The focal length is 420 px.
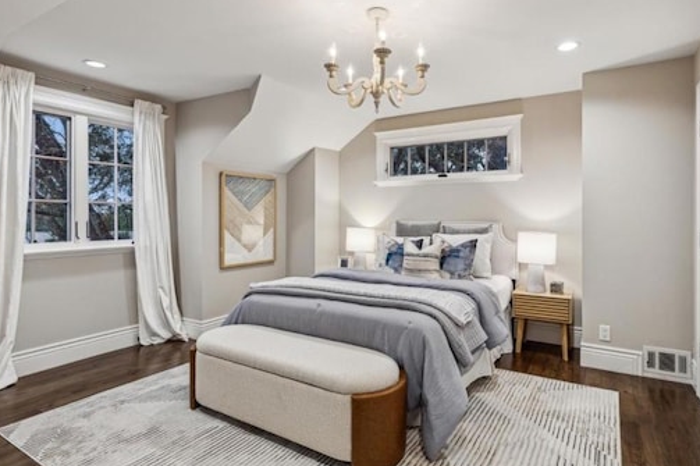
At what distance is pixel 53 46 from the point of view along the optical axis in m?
3.16

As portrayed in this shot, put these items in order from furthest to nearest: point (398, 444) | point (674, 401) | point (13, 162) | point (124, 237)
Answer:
1. point (124, 237)
2. point (13, 162)
3. point (674, 401)
4. point (398, 444)

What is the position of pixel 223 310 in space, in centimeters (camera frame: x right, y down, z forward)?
(-136, 84, 471)

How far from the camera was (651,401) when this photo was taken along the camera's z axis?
2680 mm

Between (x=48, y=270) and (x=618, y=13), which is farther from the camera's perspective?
(x=48, y=270)

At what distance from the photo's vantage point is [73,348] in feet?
12.7

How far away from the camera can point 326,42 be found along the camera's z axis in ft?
9.69

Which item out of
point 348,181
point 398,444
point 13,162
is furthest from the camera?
point 348,181

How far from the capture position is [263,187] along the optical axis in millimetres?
5116

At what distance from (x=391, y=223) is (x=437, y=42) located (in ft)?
8.06

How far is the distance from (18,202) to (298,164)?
2.75m

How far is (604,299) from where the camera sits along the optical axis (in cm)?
325

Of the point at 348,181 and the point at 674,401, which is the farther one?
the point at 348,181

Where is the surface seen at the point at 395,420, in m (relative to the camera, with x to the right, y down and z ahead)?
(0.24, 0.93, 2.09)

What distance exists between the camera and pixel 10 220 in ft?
11.0

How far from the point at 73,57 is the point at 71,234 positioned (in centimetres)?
149

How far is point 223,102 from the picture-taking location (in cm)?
426

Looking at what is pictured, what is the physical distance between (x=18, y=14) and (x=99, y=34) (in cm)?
53

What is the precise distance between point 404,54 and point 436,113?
1.64 m

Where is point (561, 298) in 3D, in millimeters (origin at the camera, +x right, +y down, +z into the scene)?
(1848, 568, 3491)

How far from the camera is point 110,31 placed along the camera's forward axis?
287cm

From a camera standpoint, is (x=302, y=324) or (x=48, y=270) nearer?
(x=302, y=324)

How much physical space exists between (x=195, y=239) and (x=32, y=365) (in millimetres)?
1620
